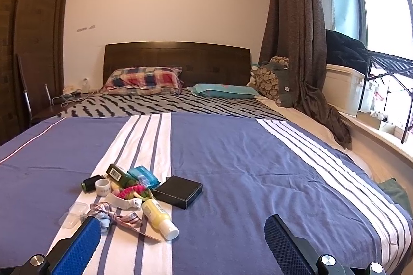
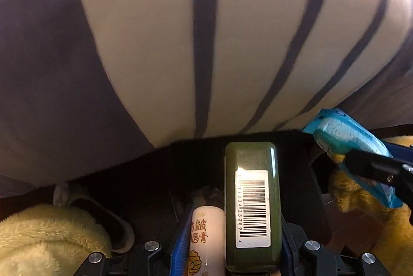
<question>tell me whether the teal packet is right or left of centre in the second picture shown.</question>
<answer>Right</answer>
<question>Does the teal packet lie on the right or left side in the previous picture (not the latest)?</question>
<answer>Left</answer>
